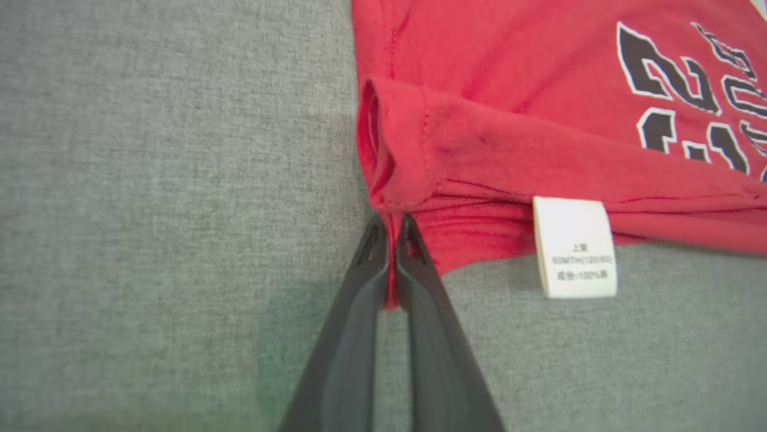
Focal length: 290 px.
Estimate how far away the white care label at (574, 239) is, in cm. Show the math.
Real size: about 3.3 cm
Edges: (572, 199), (578, 297)
Size in pixels = sqrt((578 - 572)^2 + (297 - 199)^2) = 98 px
Depth = focal length * real size / size in pixels = 290 * 3.3 / 98 = 9.8 cm
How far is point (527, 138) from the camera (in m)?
0.096
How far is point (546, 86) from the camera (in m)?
0.127
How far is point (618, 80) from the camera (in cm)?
14.0
